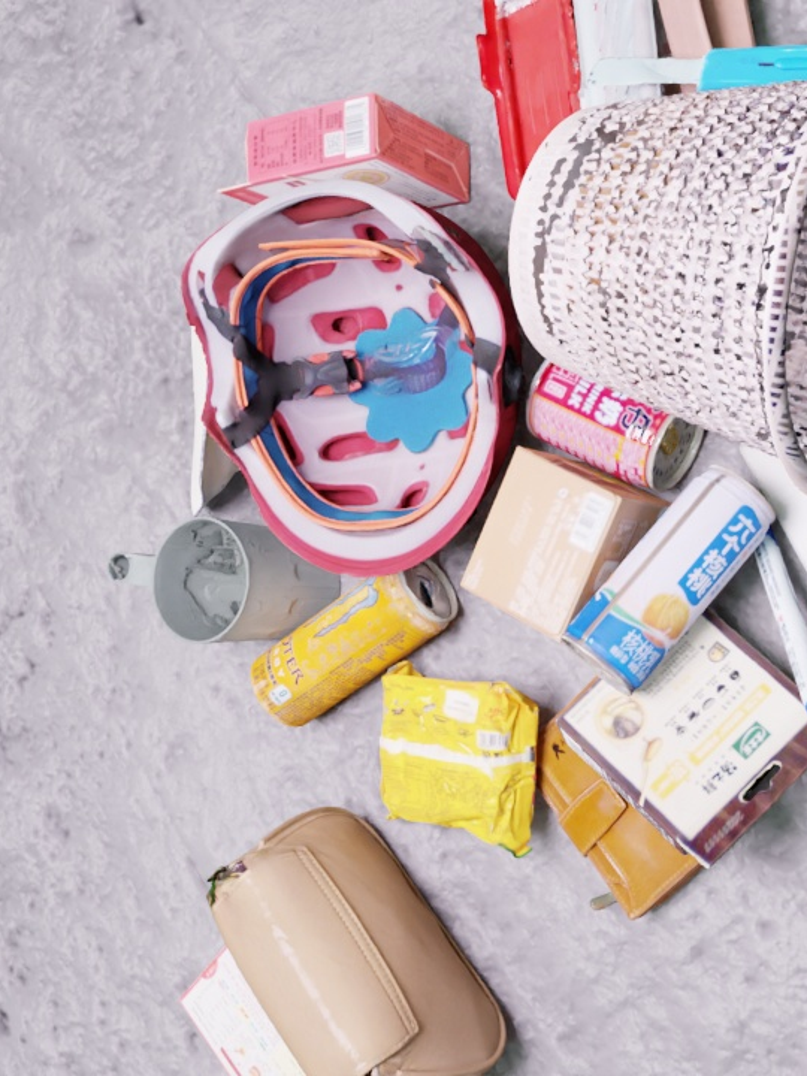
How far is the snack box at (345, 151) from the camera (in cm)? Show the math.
Edge pixels: (221, 191), (470, 195)
Actual size ≈ 16.6 cm
Size in the image = √((470 - 221)² + (195 - 191)²) = 249 px
Focal length ≈ 1370 px
Distance from the camera = focal length · actual size / size in the image = 1370 · 16.6 / 249 = 91.3 cm
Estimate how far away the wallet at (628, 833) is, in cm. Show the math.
Edge pixels: (539, 741), (684, 884)
Actual size ≈ 12.6 cm
Size in the image = √((684 - 539)² + (884 - 741)²) = 204 px
Distance from the camera = focal length · actual size / size in the image = 1370 · 12.6 / 204 = 84.6 cm
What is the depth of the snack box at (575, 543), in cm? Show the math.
Edge pixels: (599, 471), (528, 626)
Actual size ≈ 10.4 cm
Size in the image = √((599 - 528)² + (626 - 471)²) = 170 px
Distance from the camera = focal length · actual size / size in the image = 1370 · 10.4 / 170 = 83.8 cm
